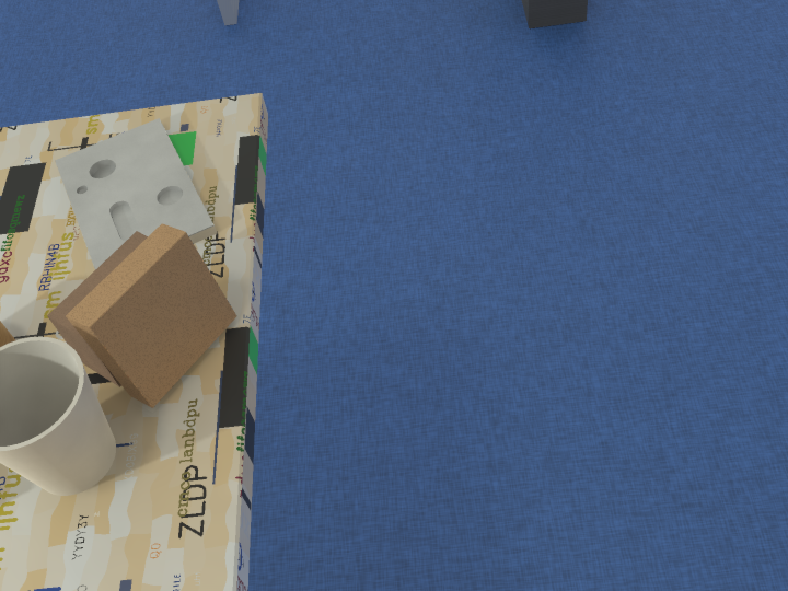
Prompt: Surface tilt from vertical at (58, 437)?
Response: 8°.

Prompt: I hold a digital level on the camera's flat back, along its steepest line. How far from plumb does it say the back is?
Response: 52°.

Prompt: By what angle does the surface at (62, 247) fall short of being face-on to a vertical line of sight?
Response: 0°.

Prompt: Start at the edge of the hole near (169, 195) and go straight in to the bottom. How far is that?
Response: 0.5cm.

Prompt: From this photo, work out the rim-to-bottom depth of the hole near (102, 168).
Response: 0.8cm.

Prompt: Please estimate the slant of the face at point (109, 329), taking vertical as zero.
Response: 11°.

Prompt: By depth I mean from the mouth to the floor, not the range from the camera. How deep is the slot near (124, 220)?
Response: 0.5cm.

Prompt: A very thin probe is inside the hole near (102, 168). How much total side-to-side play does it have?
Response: 2.3cm.

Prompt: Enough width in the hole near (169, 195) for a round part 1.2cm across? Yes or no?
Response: Yes.

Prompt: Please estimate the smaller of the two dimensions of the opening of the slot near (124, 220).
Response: 1.7cm.

